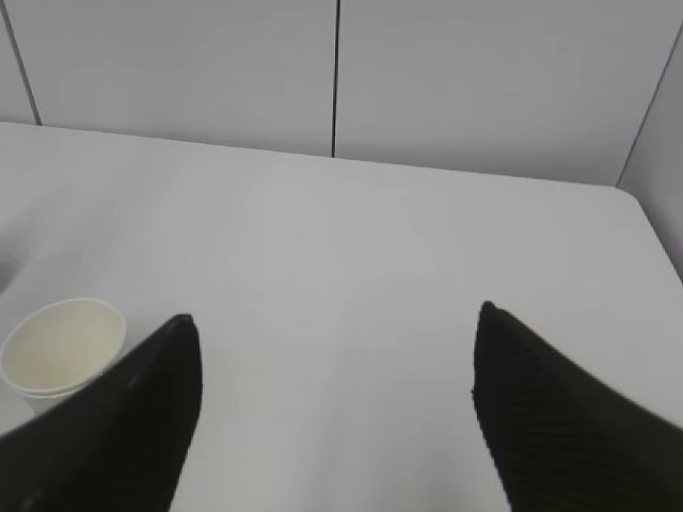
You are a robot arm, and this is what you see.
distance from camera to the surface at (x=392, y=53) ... 61 centimeters
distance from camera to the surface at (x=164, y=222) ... 55 centimeters
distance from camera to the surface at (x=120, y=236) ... 53 centimeters
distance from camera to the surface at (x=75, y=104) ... 68 centimeters
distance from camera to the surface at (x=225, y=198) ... 59 centimeters
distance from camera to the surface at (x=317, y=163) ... 67 centimeters
